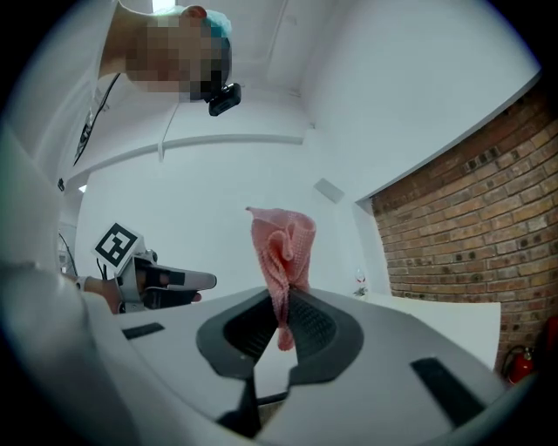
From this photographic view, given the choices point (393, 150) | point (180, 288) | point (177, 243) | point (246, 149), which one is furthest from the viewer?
point (246, 149)

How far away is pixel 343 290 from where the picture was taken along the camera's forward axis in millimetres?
849

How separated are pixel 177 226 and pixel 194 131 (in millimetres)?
822

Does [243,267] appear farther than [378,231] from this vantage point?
No

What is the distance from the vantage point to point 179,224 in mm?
719

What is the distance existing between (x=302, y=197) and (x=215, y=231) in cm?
64.9

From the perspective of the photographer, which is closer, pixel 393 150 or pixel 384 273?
pixel 393 150

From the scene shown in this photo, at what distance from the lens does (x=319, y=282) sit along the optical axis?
828mm

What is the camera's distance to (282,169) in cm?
101.7

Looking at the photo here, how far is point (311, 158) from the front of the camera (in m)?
1.017

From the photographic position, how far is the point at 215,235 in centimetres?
75.6

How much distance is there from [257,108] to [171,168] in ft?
3.339

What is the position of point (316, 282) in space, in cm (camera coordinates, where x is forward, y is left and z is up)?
(82.2, -22.8, -40.8)

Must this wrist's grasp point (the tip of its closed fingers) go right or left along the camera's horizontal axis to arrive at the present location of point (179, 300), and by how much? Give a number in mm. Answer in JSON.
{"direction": "left", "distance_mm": 146}

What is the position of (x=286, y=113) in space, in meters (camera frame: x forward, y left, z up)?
(1.171, -0.049, 1.144)

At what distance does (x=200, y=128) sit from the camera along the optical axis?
90.2 centimetres

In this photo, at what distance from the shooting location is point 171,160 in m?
0.828

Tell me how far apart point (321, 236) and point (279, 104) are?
1.481 m

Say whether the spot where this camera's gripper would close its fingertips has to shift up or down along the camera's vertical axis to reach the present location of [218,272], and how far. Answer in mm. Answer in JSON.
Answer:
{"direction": "down", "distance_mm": 241}

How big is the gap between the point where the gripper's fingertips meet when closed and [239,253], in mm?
709

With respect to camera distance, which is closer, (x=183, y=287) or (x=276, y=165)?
(x=183, y=287)

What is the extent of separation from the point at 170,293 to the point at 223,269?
619 millimetres

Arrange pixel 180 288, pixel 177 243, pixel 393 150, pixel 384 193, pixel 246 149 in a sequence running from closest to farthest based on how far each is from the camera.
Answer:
pixel 180 288, pixel 393 150, pixel 177 243, pixel 384 193, pixel 246 149

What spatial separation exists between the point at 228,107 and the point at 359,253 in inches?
39.56

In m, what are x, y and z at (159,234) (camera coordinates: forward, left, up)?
(0.669, 0.779, -0.084)

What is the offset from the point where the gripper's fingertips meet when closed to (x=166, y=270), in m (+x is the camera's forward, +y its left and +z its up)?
(0.038, 0.153, -0.015)

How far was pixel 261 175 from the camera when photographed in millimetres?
959
